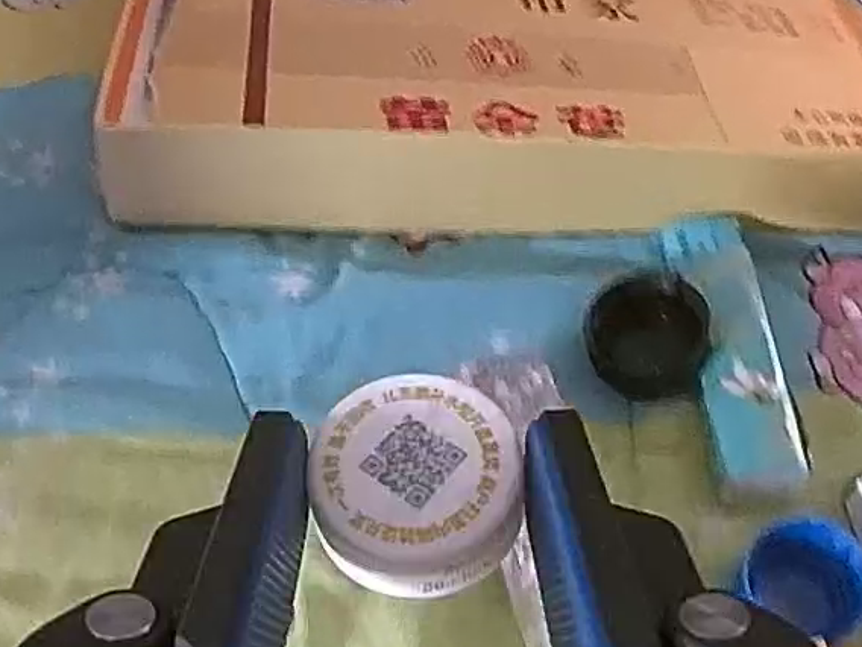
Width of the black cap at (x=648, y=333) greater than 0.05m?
no
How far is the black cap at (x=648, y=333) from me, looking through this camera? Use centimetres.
21.3
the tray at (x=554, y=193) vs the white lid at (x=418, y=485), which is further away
tray
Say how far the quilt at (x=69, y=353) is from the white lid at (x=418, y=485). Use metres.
0.119
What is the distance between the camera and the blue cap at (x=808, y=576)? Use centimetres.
17.7
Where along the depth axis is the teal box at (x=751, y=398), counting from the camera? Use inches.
8.0
